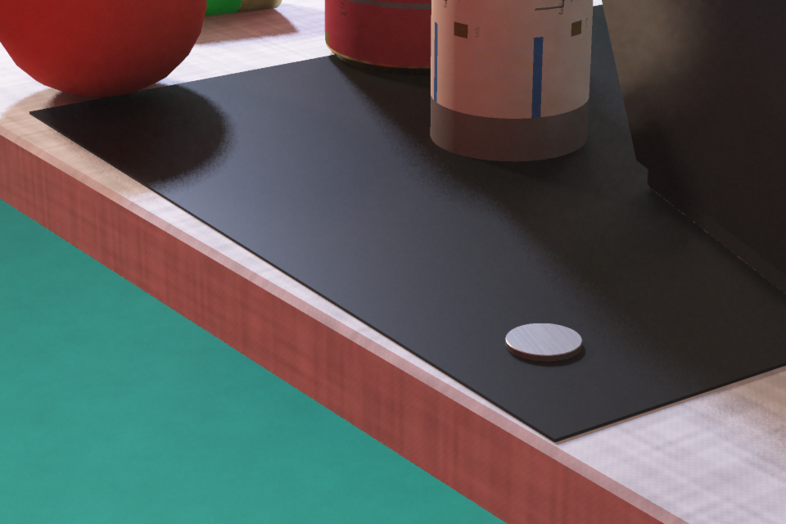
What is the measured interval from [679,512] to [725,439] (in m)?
0.038

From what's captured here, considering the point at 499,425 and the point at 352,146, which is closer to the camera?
the point at 499,425

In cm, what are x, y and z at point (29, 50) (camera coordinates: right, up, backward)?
(-12.7, 7.4, -67.7)

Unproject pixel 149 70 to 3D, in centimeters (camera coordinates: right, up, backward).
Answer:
(-8.6, 6.8, -68.7)

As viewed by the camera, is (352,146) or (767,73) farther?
(352,146)

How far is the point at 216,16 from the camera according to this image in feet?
2.666

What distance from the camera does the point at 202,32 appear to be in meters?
0.791

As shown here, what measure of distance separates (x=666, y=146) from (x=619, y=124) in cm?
9.1

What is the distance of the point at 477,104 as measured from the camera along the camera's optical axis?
638 millimetres

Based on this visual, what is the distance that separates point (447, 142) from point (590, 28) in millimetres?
61

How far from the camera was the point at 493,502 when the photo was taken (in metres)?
0.483

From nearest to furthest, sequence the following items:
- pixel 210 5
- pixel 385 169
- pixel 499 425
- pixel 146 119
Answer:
pixel 499 425 < pixel 385 169 < pixel 146 119 < pixel 210 5

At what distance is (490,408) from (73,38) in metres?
0.259

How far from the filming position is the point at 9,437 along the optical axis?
6.884ft

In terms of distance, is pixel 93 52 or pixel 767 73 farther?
pixel 93 52

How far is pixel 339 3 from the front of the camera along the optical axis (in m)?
0.735

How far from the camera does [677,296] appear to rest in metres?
0.540

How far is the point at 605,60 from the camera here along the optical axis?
75.2 centimetres

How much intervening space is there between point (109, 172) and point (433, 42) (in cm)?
11.6

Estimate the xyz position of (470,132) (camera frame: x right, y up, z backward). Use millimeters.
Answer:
(26, 43, -644)

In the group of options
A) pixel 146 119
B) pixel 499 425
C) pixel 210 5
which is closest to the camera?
pixel 499 425

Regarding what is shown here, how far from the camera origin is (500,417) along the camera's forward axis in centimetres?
47.5

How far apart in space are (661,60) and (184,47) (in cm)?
20.0
